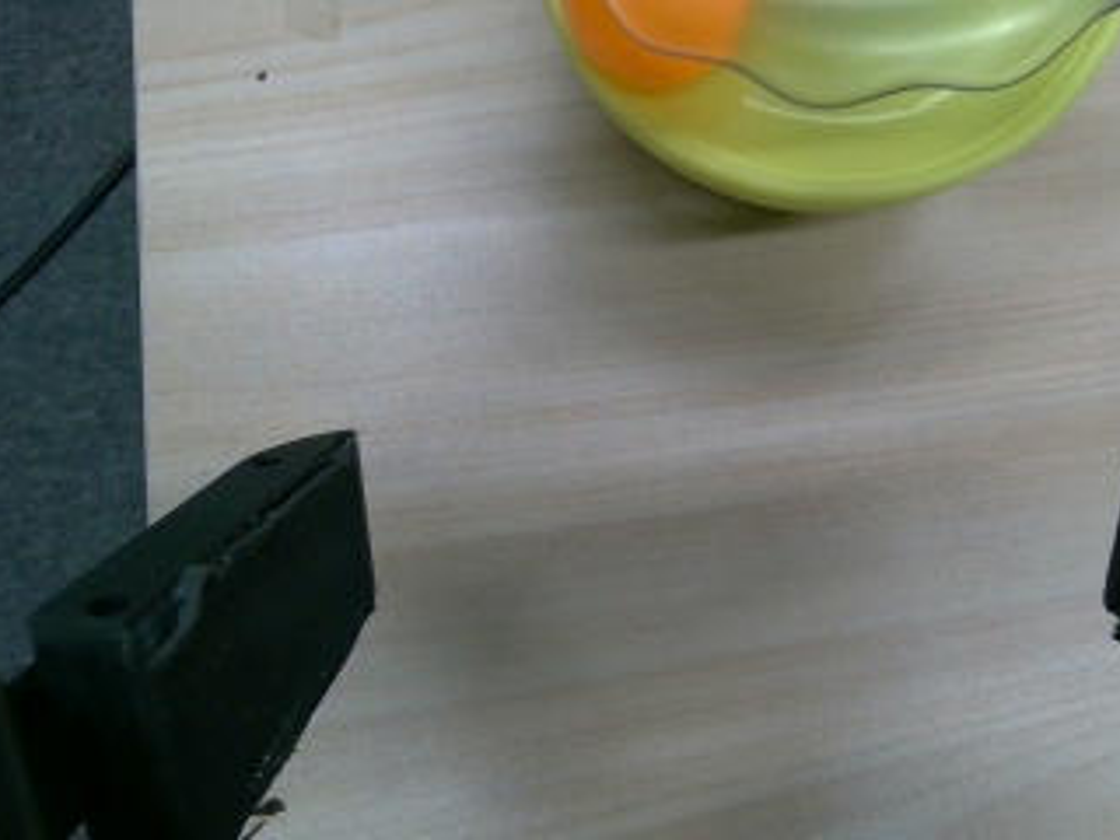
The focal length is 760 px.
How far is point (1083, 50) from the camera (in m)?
0.104
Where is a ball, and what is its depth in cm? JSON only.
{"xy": [656, 36], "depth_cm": 9.5}
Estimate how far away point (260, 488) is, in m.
0.076
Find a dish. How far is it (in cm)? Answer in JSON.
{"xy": [834, 120], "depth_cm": 9.8}
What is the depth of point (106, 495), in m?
0.745
